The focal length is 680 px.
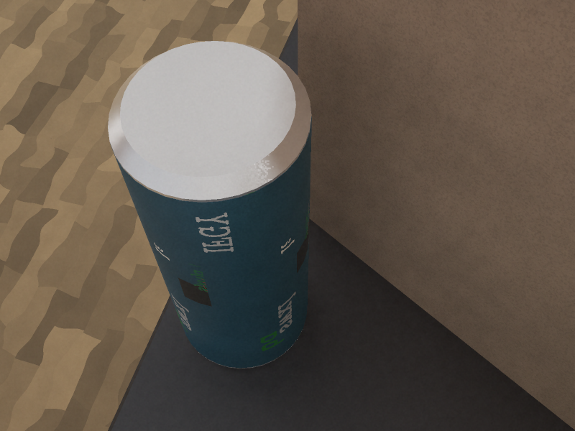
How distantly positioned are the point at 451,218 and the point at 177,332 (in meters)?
0.126

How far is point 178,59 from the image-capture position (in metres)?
0.181

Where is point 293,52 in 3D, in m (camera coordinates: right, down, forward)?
(0.003, -0.088, 0.365)

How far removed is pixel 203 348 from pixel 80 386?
28.40 inches

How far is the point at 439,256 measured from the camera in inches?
9.77

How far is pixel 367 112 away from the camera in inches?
8.68

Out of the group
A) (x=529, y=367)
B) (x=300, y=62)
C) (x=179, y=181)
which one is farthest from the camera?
(x=529, y=367)

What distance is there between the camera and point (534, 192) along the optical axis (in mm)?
187

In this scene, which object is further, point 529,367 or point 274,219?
point 529,367

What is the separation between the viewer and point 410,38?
183 mm

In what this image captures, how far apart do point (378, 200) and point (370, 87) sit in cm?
5.5

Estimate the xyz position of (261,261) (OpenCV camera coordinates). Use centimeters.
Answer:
(-0.8, 1.3, 19.6)

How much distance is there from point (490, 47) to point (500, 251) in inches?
3.05

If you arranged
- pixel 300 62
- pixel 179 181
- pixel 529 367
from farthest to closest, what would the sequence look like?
pixel 529 367 → pixel 300 62 → pixel 179 181

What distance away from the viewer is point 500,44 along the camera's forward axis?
6.35 inches

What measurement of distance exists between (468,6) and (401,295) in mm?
155

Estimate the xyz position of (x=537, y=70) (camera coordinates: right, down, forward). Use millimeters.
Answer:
(59, -34, 159)

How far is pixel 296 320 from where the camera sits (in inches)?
10.17

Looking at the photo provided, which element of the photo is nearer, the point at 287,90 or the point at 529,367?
the point at 287,90

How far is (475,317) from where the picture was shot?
25.9cm

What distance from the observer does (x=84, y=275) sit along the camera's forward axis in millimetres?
1002
